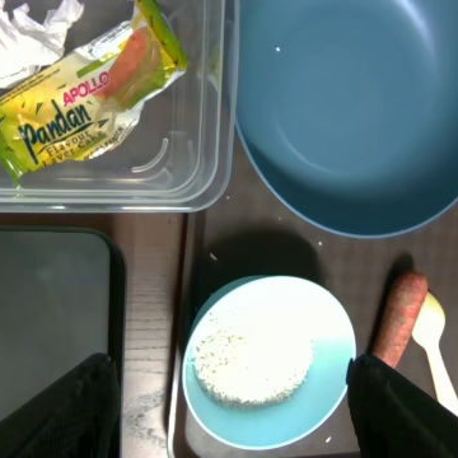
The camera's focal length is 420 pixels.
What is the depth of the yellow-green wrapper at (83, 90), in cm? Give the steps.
Real span ~ 5.7 cm
Endpoints: (62, 59), (119, 144)
Span in pixels = sqrt((119 - 62)**2 + (144 - 59)**2) = 102 px
Distance = focal length * real span / span in pixels = 420 * 5.7 / 102 = 23.5 cm
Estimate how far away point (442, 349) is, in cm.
36.4
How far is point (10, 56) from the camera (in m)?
0.22
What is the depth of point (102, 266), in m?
0.28
